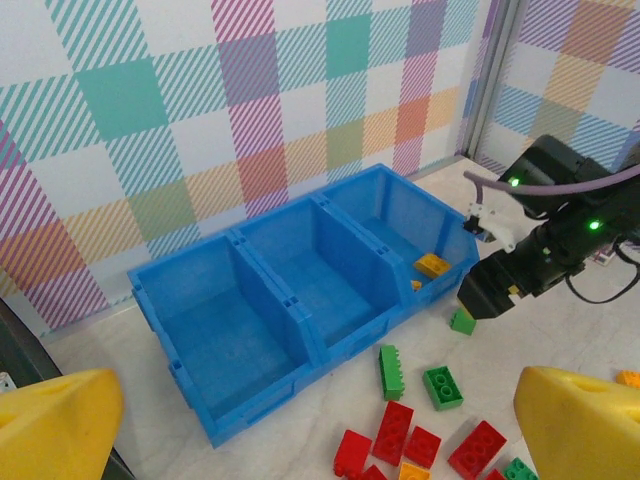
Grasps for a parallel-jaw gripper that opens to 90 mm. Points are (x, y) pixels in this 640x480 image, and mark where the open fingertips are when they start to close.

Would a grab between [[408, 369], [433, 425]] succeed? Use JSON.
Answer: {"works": false, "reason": "slips"}

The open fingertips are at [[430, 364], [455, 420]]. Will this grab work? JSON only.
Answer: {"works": true}

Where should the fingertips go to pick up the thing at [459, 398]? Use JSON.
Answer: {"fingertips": [[421, 396], [459, 387]]}

